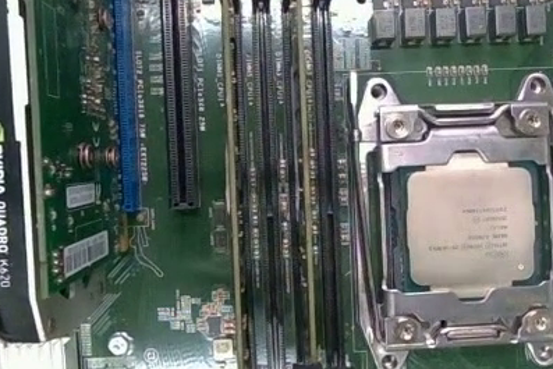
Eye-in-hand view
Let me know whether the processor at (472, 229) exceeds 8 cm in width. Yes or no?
no
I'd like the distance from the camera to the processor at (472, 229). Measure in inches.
7.3 in
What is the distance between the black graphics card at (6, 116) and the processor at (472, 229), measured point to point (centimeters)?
14.3 cm
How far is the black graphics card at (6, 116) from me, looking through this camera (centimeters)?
11.9 cm
